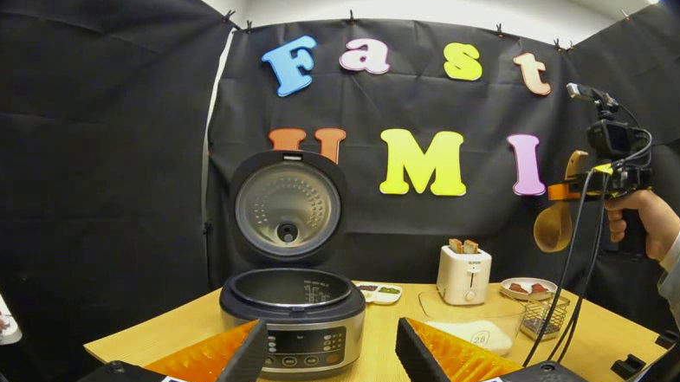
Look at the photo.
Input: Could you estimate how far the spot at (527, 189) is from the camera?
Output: 92.2 centimeters
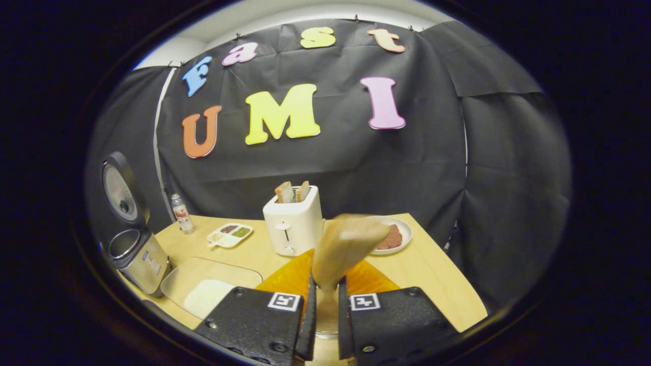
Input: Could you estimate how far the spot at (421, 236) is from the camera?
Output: 45.5 centimeters
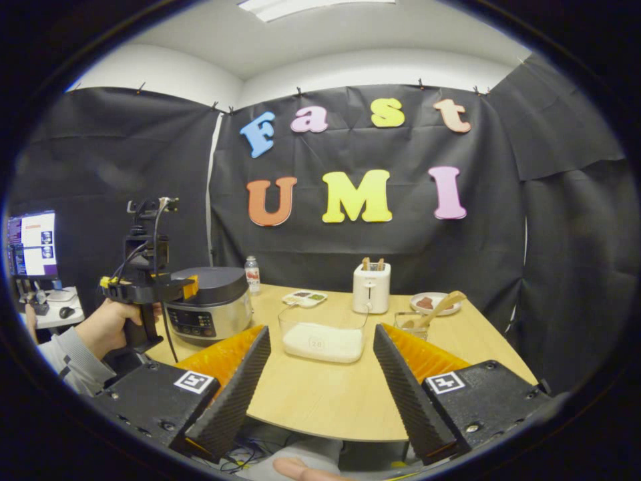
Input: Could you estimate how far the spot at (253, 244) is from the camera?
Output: 120.3 centimeters
